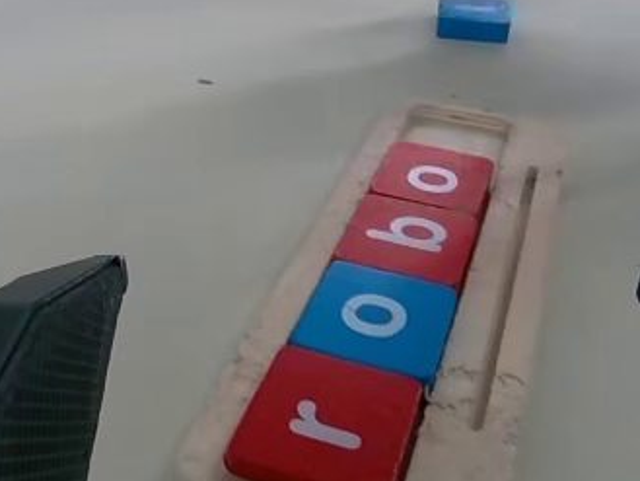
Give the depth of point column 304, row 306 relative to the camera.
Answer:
about 16.9 cm
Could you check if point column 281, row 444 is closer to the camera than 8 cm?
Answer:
nope
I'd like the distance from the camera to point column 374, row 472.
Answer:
about 13.1 cm
